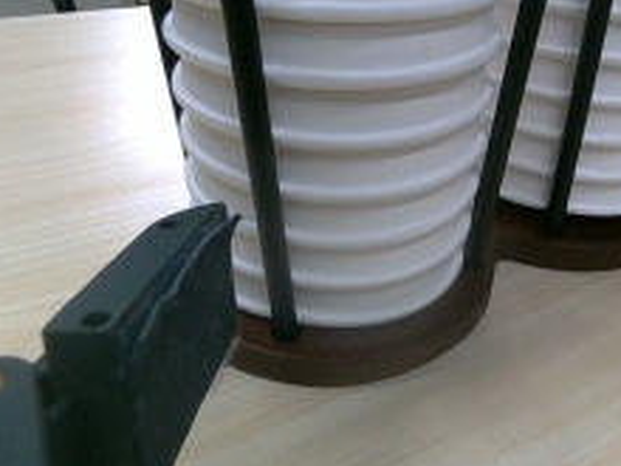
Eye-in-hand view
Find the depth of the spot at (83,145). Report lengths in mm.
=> Estimated at 292 millimetres.
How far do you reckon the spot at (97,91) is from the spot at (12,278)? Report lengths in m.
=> ~0.159 metres
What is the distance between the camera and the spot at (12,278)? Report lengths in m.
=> Around 0.214 metres.
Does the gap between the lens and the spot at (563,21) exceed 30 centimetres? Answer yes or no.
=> no
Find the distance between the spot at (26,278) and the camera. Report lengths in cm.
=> About 21.4 centimetres.
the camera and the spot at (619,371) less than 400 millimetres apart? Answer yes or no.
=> yes
